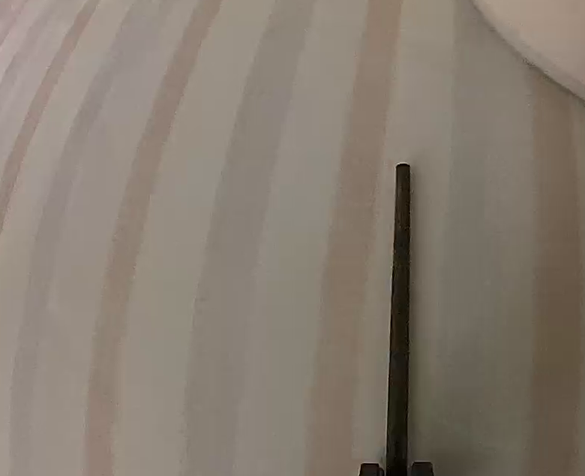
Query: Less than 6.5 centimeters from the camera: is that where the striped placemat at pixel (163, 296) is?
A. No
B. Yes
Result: A
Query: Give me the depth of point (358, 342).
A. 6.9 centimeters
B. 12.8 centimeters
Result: B
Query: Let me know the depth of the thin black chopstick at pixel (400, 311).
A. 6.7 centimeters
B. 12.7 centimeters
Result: B
